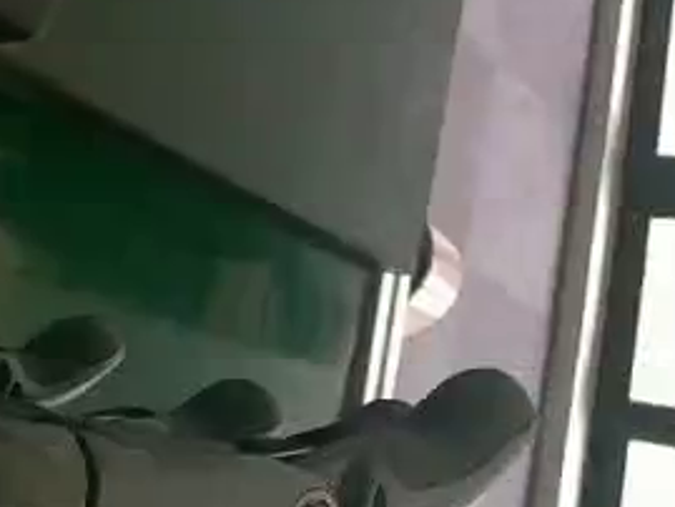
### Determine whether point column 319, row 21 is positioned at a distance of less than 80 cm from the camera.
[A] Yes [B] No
[A] Yes

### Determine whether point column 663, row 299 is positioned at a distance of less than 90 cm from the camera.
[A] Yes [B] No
[B] No

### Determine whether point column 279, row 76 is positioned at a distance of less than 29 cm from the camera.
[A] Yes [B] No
[B] No

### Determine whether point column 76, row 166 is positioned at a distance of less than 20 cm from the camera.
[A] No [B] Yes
[A] No

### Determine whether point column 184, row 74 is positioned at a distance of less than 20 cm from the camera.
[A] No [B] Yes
[A] No

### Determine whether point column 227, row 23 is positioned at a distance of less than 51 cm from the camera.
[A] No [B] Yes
[B] Yes

